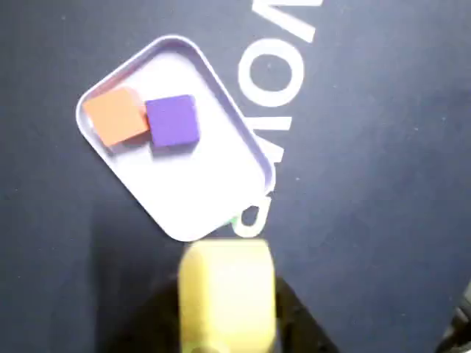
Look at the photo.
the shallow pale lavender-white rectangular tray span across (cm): 12
